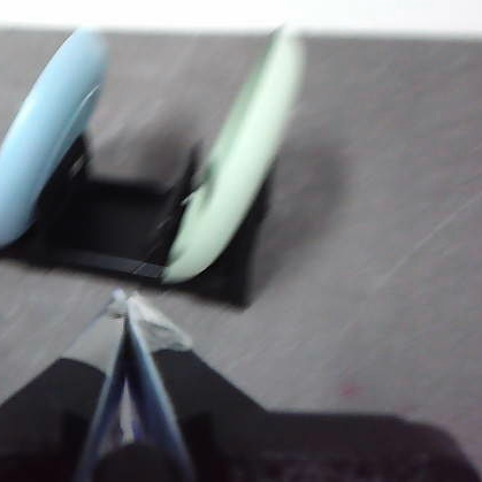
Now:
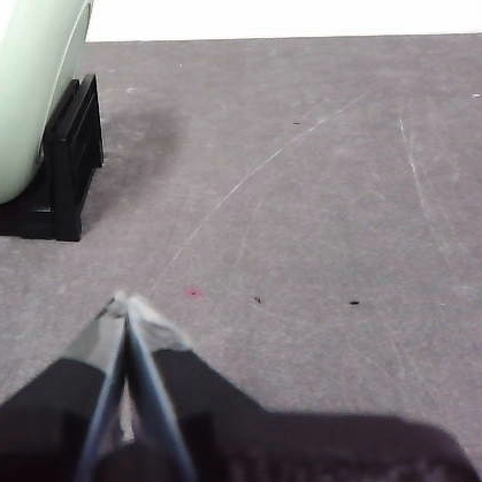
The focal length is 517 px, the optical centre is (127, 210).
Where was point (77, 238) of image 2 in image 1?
[243, 306]
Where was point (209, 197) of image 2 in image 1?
[375, 271]
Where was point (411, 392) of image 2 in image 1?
out of view
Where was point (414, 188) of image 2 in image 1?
out of view
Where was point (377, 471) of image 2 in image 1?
on the gripper
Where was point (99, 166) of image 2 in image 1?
[263, 220]
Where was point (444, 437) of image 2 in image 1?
on the gripper
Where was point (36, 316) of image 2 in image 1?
hidden
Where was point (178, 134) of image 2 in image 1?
[346, 180]
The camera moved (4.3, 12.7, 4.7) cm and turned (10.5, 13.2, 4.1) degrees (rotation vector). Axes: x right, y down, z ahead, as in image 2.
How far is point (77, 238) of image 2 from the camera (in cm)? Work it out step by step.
Same point in image 1: (243, 306)
Lens distortion: small
Without the rotation = (243, 306) rotated by (-10.5, -13.2, -4.1) degrees = (135, 400)
Disparity in y = 400 − 238 = 162 px
Pixels from centre = 400 − 210 = 190 px
Depth = (focal length × move down − pixels from centre × move ahead) ÷ disparity = (517 × 12.7 − 190 × 4.7) ÷ 162 = (6565.9 − 893) ÷ 162 = 5672.9 ÷ 162 = 35.0 cm
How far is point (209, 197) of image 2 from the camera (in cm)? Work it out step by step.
Same point in image 1: (375, 271)
Lens distortion: small
Without the rotation = (375, 271) rotated by (-10.5, -13.2, -4.1) degrees = (253, 348)
Disparity in y = 348 − 197 = 151 px
Pixels from centre = 348 − 210 = 138 px
Depth = (focal length × move down − pixels from centre × move ahead) ÷ disparity = (517 × 12.7 − 138 × 4.7) ÷ 151 = (6565.9 − 648.6) ÷ 151 = 5917.3 ÷ 151 = 39.2 cm
